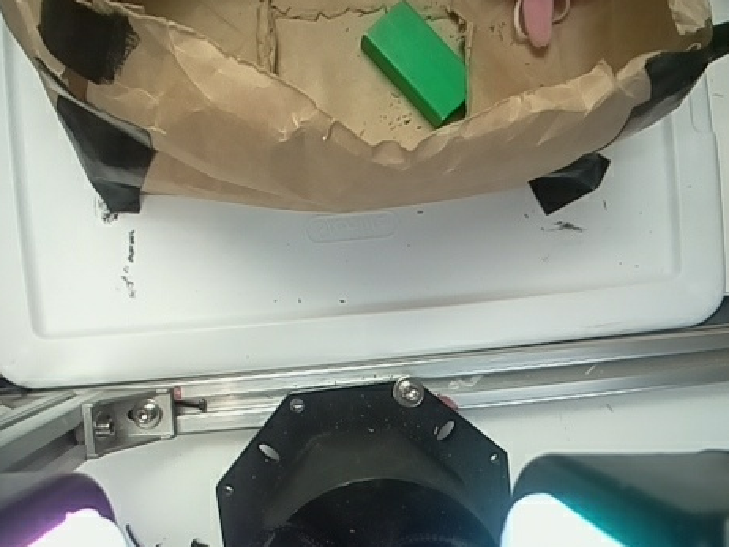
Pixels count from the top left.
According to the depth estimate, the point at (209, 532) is 26.6 cm from the camera.
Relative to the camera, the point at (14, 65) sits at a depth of 26.3 cm.
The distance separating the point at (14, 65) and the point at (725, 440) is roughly 44.5 cm.
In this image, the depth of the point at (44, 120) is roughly 26.0 cm.
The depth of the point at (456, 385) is 27.5 cm.
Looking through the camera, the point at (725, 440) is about 29.4 cm away.
